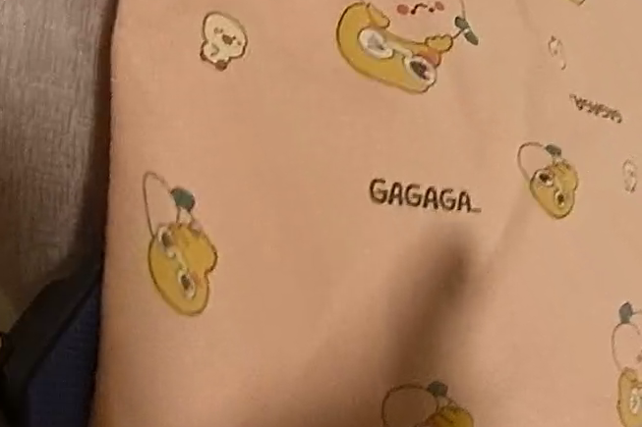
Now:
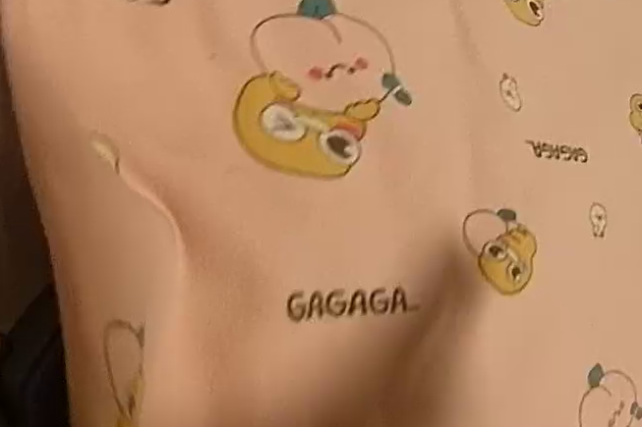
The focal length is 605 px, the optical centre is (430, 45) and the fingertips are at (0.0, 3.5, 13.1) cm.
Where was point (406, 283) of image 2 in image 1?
[470, 189]
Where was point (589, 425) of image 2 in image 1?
[621, 354]
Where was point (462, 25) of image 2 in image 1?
out of view
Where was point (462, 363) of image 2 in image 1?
[516, 269]
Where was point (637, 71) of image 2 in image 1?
out of view
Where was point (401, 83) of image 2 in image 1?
[470, 27]
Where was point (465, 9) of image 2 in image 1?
out of view
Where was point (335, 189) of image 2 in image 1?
[416, 102]
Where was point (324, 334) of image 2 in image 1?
[401, 218]
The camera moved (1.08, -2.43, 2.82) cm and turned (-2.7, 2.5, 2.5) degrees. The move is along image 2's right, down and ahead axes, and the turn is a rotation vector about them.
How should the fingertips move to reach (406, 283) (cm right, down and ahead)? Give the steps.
Match in image 1: (470, 189)
Lens distortion: too large to triangulate
Depth ≈ 13.2 cm
Right of the camera ≈ -0.5 cm
Down from the camera ≈ 5.5 cm
Offset = (right, down, depth) − fingertips = (-0.5, 5.5, 13.2) − (0.0, 3.5, 13.1) = (-0.5, 2.0, 0.1) cm
Would closing now pinch that exact spot? no
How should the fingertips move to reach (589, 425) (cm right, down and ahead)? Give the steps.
Match in image 1: (621, 354)
Lens distortion: too large to triangulate
Depth ≈ 15.2 cm
Right of the camera ≈ 4.8 cm
Down from the camera ≈ 11.5 cm
Offset = (right, down, depth) − fingertips = (4.8, 11.5, 15.2) − (0.0, 3.5, 13.1) = (4.8, 8.0, 2.1) cm
Would closing now pinch that exact spot? no
